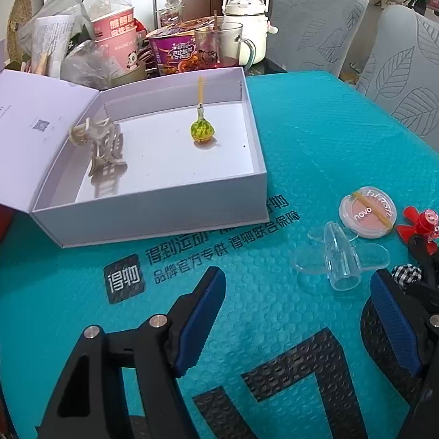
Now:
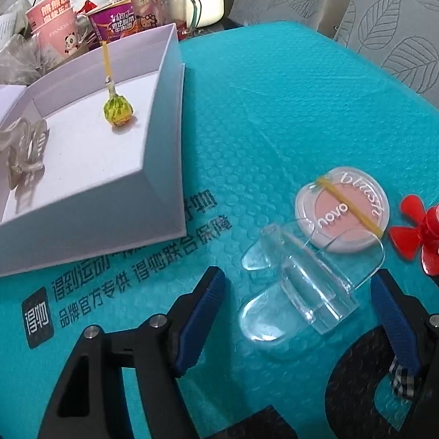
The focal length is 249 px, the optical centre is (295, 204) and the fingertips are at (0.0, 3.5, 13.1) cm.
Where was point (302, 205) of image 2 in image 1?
[344, 207]
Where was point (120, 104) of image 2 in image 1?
[207, 126]
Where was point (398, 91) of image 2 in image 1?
[406, 136]
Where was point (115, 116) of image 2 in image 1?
[202, 135]
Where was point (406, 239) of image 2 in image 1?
[406, 231]
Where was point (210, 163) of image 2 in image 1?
[281, 178]
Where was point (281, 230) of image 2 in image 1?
[331, 222]
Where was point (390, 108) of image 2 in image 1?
[400, 149]
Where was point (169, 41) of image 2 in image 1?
[246, 85]
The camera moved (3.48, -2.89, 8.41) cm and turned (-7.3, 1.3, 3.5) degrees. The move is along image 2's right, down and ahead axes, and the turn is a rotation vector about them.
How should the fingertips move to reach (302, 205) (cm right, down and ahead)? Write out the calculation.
In image 1: (344, 207)
Lens distortion: small
Without the rotation = (344, 207) rotated by (7.3, -1.3, -3.5) degrees = (338, 172)
Shift in x = 338 - 302 = 36 px
Pixels from centre = 338 - 295 = 43 px
Depth = (focal length · move right - pixels from centre · move ahead) / shift = (249 · 3.48 - 43 · 8.41) / 36 = (866.52 - 361.63) / 36 = 504.89 / 36 = 14.0 cm
Right of the camera = (x - centre x) · depth / focal length = (302 - 295) · 14.0 / 249 = 0.4 cm
Down from the camera = (y - centre y) · depth / focal length = (205 - 204) · 14.0 / 249 = 0.1 cm
Offset = (right, down, depth) - fingertips = (0.4, 0.1, 14.0) - (0.0, 3.5, 13.1) = (0.4, -3.4, 0.9) cm
Is that point where the fingertips would close? no
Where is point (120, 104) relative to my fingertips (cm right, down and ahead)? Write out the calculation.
In image 1: (207, 126)
Lens distortion: too large to triangulate
Estimated depth ≈ 15.6 cm
Right of the camera ≈ -14.6 cm
Down from the camera ≈ -8.4 cm
Offset = (right, down, depth) - fingertips = (-14.6, -8.4, 15.6) - (0.0, 3.5, 13.1) = (-14.6, -11.9, 2.5) cm
Is that point where the fingertips would close? no
